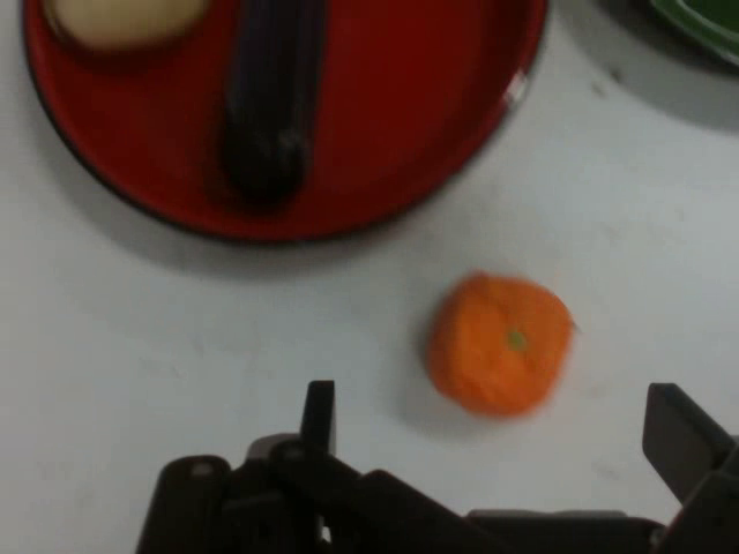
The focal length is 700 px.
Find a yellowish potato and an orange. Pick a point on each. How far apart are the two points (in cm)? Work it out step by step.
Yellowish potato: pixel (116, 17), depth ≈ 31.6 cm
Orange: pixel (500, 343), depth ≈ 27.2 cm
Gap in the image plane ≈ 21.7 cm
Depth gap = 31.6 - 27.2 = 4.4 cm
Distance = √(gap in the image plane² + depth gap²) = √(21.7² + 4.4²) = 22.1 cm
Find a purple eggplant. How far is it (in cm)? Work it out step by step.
Location: (273, 99)
Opposite edges: (224, 96), (316, 106)
Apparent span = √((316 - 224)² + (106 - 96)²) = 93 px
Real span ≈ 4.1 cm
Distance = focal length × real span / apparent span = 700 × 4.1 / 93 = 30.9 cm
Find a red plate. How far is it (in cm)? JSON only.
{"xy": [404, 127], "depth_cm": 33.5}
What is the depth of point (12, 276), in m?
0.34
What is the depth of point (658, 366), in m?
0.31
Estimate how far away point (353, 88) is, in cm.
34.1
